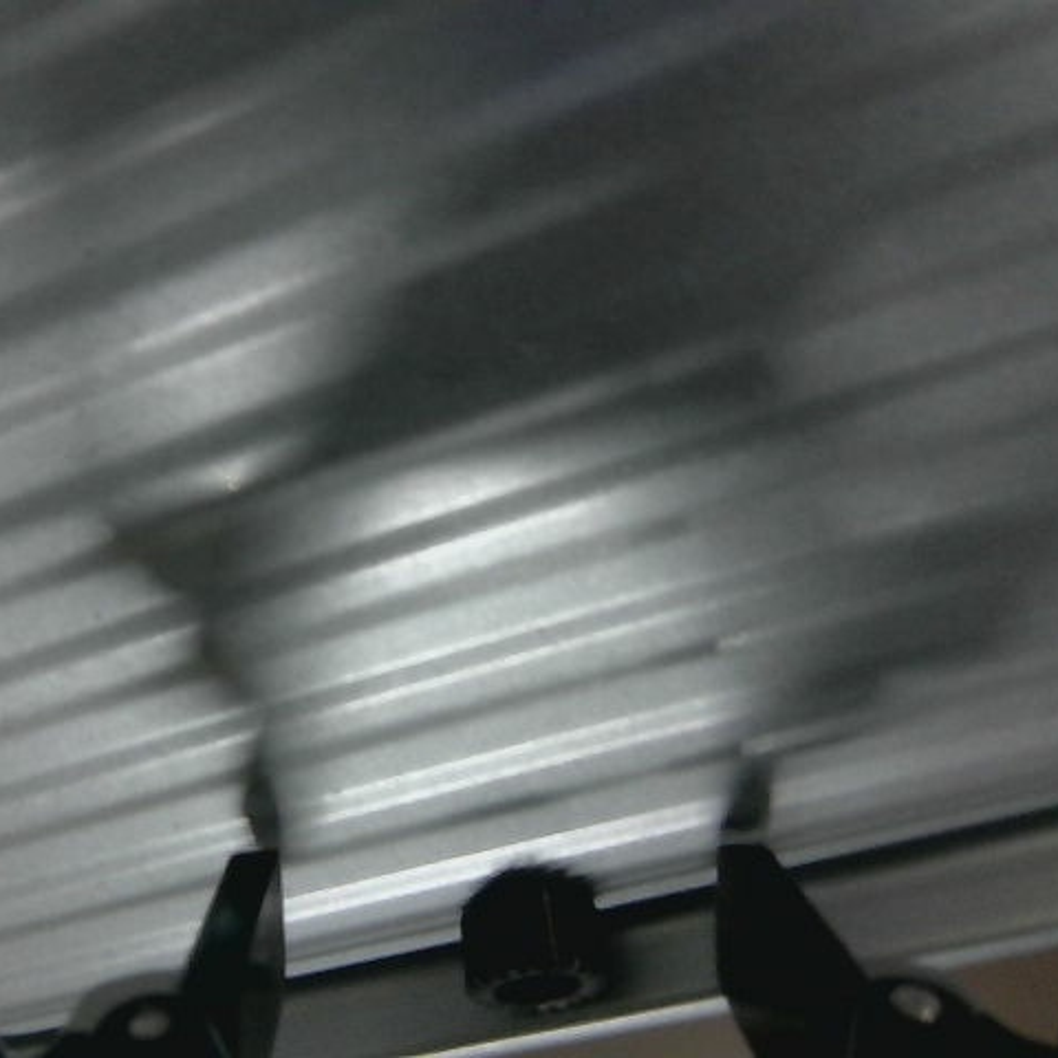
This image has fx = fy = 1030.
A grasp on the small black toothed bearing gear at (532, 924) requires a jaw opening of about 22 mm.
